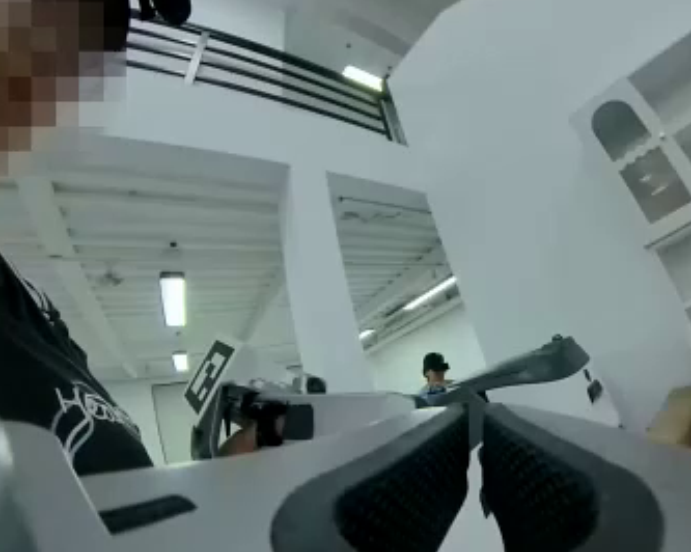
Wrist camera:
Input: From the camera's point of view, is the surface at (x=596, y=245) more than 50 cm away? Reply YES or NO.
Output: YES
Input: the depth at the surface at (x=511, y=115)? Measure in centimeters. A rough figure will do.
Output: approximately 155 cm
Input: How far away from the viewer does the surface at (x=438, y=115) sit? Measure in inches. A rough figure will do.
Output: approximately 85 in
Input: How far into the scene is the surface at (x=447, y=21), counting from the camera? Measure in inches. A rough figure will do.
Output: approximately 82 in
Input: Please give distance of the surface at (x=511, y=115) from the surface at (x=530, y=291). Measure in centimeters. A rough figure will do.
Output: approximately 109 cm
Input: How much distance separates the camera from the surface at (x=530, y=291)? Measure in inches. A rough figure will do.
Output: approximately 59 in
